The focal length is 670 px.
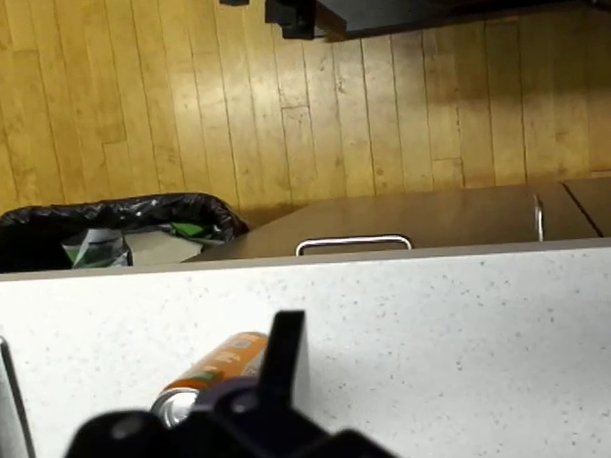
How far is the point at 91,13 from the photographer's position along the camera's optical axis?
4.663 feet

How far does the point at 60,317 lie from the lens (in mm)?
519

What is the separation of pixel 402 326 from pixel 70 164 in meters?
1.19

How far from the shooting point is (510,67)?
1207 mm

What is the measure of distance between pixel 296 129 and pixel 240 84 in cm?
14.3

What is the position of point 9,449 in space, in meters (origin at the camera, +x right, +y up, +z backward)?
(-0.236, -0.178, -0.552)

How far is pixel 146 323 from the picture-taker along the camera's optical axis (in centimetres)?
50.1

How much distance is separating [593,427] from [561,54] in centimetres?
91.4

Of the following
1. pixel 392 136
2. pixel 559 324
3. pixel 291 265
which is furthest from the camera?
pixel 392 136

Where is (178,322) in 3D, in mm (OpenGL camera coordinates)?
(-91, -68, -493)

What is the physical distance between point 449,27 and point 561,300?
0.91m

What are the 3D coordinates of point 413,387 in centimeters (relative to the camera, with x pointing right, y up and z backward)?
(7.5, -10.9, -45.3)

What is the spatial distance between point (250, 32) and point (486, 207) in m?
0.63

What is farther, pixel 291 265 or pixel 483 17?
pixel 483 17

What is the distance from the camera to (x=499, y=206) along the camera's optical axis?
95.3 centimetres

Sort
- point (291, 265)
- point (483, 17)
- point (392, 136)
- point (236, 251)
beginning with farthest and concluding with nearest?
1. point (392, 136)
2. point (483, 17)
3. point (236, 251)
4. point (291, 265)

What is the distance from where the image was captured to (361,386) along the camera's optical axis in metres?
0.46

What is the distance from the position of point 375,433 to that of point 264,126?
0.96 metres

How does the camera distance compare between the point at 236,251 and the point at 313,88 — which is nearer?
the point at 236,251

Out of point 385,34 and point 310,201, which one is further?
point 310,201

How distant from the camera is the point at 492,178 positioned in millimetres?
1235

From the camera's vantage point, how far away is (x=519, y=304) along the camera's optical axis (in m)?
0.42

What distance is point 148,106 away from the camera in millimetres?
1417
